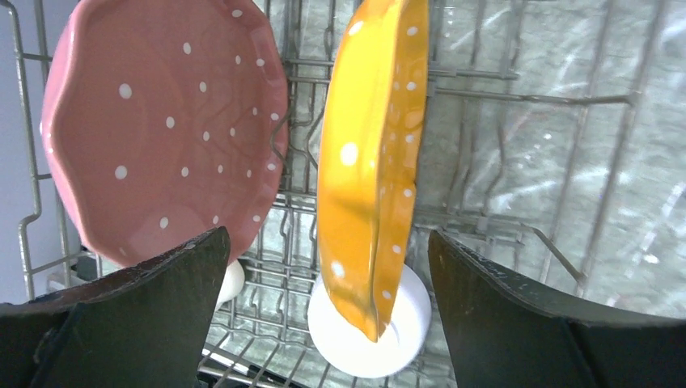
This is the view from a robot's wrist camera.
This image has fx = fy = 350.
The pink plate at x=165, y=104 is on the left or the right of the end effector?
Left, that's it.

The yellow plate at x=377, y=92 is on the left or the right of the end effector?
Right, that's it.

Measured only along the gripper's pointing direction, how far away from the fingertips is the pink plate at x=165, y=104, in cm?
Approximately 8.3 cm.

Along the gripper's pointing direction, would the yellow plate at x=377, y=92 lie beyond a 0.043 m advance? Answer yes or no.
no

